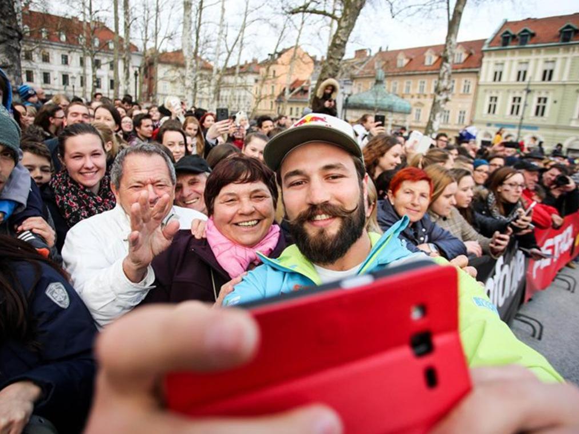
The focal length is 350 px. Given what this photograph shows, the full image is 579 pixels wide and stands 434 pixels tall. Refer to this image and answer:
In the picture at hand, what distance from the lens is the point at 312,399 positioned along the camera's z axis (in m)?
0.50

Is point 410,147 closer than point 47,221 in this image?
No

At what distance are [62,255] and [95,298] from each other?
59 cm

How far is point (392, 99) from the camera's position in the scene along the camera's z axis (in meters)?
26.4

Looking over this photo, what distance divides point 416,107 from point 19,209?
62.0 meters

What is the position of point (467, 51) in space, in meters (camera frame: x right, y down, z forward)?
(27.37, -25.61, 54.98)

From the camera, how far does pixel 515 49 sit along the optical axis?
4752cm

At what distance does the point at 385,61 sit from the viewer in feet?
185

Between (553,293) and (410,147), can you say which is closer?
(553,293)

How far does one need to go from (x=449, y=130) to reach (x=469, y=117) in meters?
3.10

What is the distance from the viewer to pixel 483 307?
1.43m

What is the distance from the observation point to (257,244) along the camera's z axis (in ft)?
8.32

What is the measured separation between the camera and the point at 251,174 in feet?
8.42

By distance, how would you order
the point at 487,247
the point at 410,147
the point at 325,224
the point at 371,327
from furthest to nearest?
the point at 410,147
the point at 487,247
the point at 325,224
the point at 371,327

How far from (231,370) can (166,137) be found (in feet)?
17.2

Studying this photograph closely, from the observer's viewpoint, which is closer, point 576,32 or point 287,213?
point 287,213

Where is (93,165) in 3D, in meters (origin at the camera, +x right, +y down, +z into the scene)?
(-1.93, -0.50, 3.28)

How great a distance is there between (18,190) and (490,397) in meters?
2.85

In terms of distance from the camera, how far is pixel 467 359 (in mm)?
1282

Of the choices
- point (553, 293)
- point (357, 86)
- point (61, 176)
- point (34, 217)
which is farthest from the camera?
point (357, 86)

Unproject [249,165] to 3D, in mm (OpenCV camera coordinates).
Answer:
(-307, -392, 2596)

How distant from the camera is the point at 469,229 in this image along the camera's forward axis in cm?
484

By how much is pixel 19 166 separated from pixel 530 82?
57.8 metres
